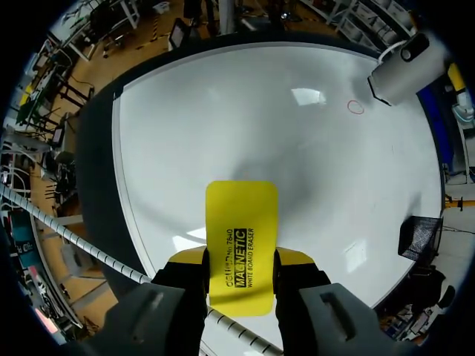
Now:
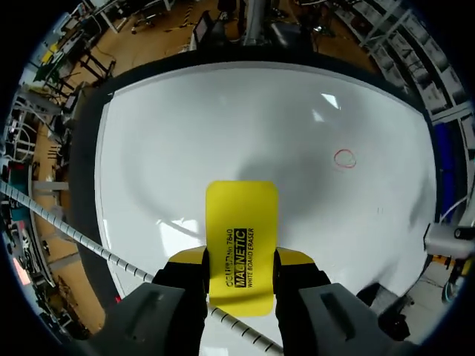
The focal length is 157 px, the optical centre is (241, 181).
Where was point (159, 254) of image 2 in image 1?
hidden
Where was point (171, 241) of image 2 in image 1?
hidden
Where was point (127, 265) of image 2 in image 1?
hidden
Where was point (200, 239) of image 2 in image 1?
hidden
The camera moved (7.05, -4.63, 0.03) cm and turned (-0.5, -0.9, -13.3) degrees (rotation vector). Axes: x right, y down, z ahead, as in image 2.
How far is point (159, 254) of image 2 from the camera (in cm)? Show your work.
Match in image 1: hidden, so can't triangulate
Estimated depth ≈ 16.9 cm
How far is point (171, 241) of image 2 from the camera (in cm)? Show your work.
Match in image 1: hidden, so can't triangulate
Estimated depth ≈ 17.0 cm
